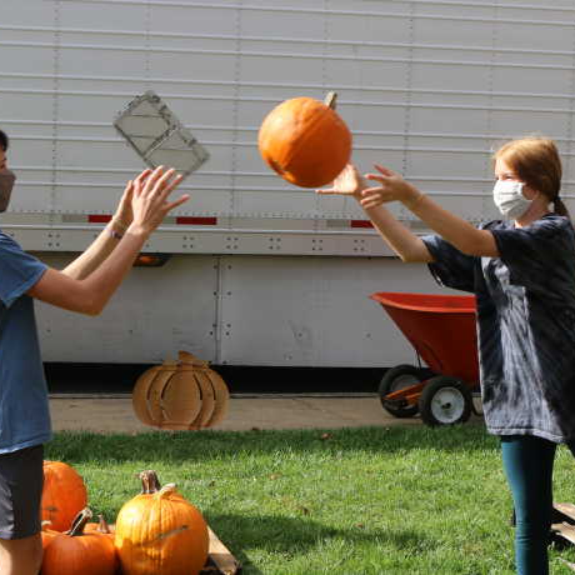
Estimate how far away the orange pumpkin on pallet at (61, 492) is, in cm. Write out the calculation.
Edge pixels: (65, 462), (62, 531)
True size ≈ 30.5 cm
Size in the image = √((65 - 62)² + (531 - 462)²) = 69 px
Focal length ≈ 1060 px
Depth = focal length · true size / size in the image = 1060 · 30.5 / 69 = 468.6 cm
